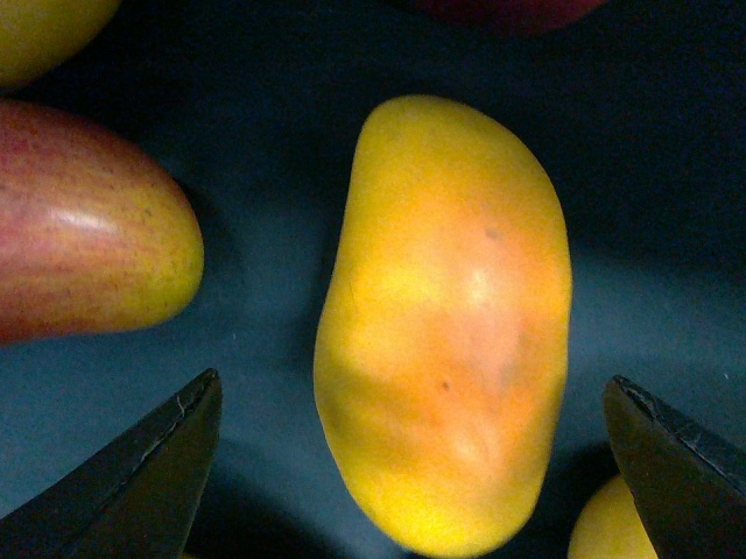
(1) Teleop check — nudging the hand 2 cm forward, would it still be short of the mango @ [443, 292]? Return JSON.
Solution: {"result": false}
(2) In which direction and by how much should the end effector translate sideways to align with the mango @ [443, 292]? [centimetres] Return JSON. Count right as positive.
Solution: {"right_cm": 0.7}
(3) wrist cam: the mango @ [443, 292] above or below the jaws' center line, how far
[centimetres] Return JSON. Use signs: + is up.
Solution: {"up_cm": 2.0}
